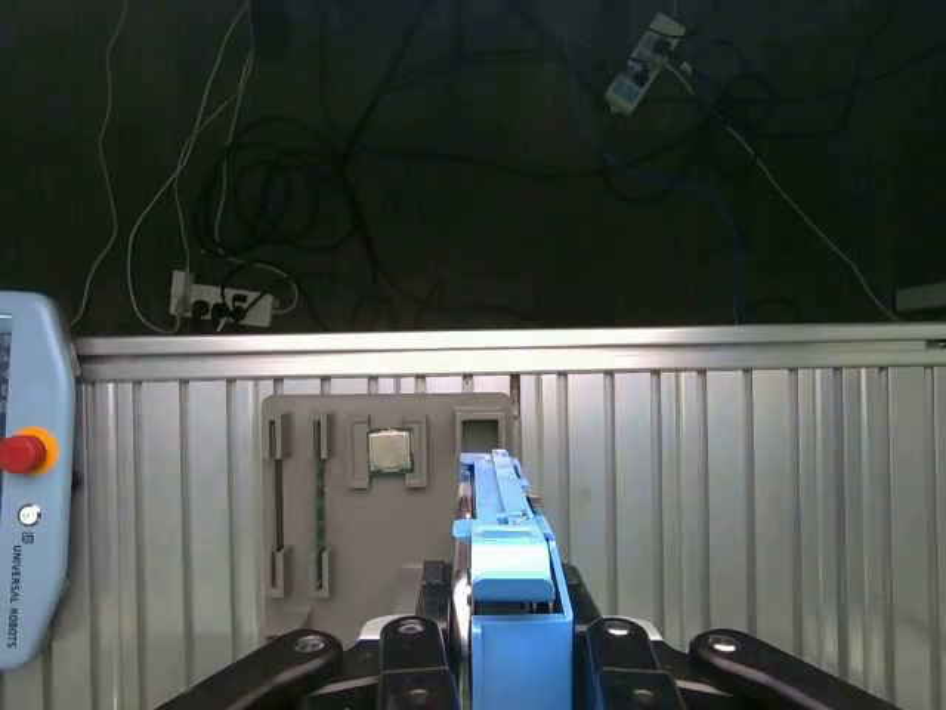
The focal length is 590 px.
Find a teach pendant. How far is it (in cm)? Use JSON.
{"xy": [30, 487], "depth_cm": 45.1}
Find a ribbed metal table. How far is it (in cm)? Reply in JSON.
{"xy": [739, 487], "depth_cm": 49.8}
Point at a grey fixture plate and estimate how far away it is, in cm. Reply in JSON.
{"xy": [389, 487], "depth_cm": 48.3}
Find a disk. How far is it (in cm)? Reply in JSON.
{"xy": [509, 548], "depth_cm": 13.5}
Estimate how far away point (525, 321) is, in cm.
132.6
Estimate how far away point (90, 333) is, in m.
1.32
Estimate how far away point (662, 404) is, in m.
0.50
